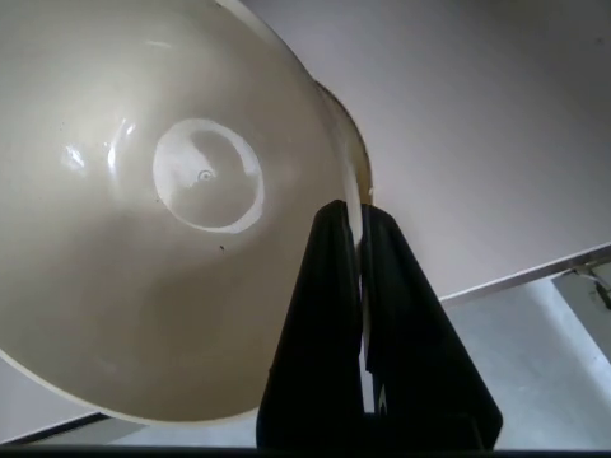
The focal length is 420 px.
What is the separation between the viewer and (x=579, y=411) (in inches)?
20.75

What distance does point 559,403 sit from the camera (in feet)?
1.757

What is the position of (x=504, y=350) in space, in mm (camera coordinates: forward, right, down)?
(569, 279, 171)

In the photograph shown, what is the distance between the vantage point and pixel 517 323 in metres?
0.571

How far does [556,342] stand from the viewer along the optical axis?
1.805ft

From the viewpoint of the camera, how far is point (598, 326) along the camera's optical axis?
40.1 cm

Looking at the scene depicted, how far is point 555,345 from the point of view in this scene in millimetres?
550

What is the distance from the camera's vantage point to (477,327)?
585 millimetres

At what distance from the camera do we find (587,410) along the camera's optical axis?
0.525m

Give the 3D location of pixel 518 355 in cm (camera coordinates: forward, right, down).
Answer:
(56.2, 29.6, 17.6)

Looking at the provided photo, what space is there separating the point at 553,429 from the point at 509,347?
0.113 m

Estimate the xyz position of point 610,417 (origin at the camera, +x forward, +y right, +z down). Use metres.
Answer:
(0.515, 0.393, 0.244)

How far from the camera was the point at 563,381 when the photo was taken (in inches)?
21.24
